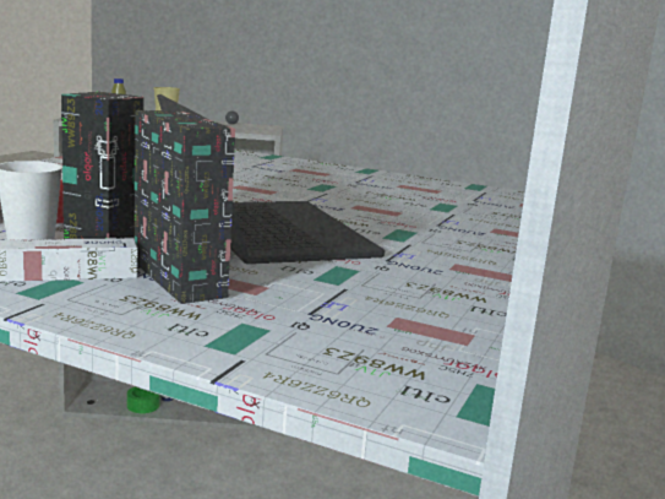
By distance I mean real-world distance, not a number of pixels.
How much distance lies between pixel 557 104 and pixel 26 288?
64.1cm

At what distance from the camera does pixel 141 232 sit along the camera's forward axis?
37.66 inches

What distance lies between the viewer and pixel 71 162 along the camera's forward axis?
0.953 m

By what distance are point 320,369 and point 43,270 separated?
1.272 ft

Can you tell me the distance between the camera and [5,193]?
0.980 metres

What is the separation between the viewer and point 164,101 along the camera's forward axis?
1.168 metres

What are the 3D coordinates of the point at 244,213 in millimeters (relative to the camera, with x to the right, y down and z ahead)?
(-147, -59, 1247)

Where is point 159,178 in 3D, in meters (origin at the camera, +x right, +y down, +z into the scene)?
(-0.205, -0.084, 0.884)

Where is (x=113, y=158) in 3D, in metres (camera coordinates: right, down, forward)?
(-0.277, -0.114, 0.938)

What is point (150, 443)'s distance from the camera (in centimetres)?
230.4

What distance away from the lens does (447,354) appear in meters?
0.789

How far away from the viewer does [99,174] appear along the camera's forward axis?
940 mm

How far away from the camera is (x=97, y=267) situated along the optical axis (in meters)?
0.916

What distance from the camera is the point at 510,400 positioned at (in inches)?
22.05
